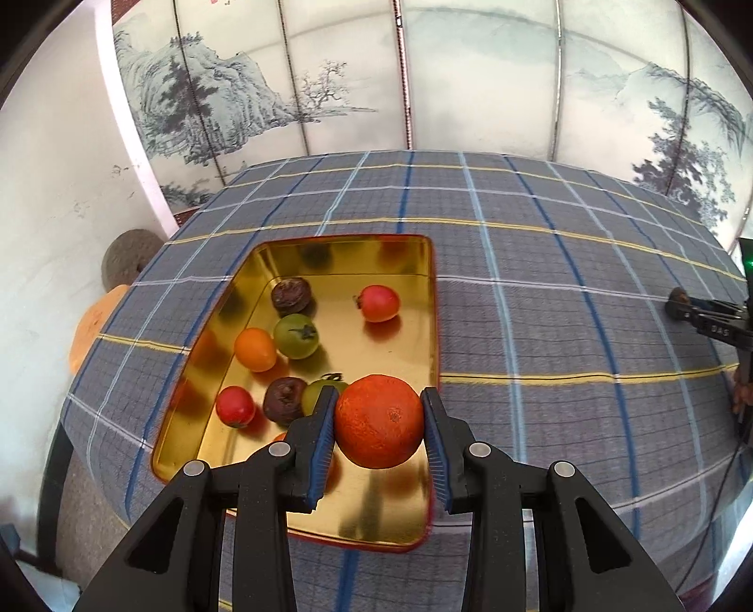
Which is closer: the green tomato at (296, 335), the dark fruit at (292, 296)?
The green tomato.
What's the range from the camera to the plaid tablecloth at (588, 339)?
0.211 meters.
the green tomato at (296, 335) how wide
0.034 meters.
